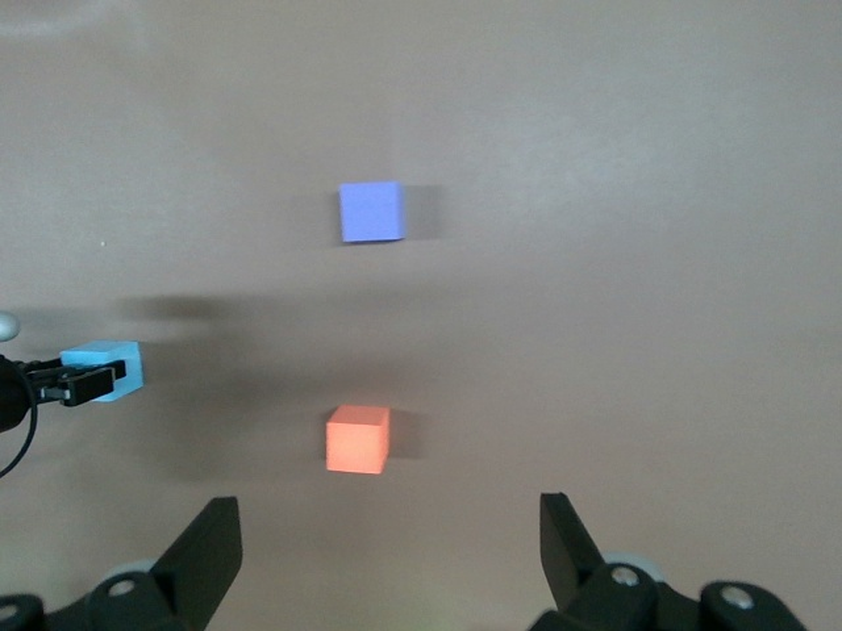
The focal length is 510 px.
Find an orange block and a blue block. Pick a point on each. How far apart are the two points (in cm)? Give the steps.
Orange block: pixel (358, 427), depth ≈ 58.3 cm
Blue block: pixel (372, 204), depth ≈ 52.8 cm
Difference in the image plane ≈ 24.5 cm
Depth difference = 58.3 - 52.8 = 5.5 cm
Straight-line distance = sqrt(difference in the image plane^2 + depth difference^2) = sqrt(24.5^2 + 5.5^2) = 25.1 cm
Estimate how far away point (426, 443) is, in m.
0.643
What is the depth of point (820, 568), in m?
0.627
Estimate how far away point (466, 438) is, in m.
0.637
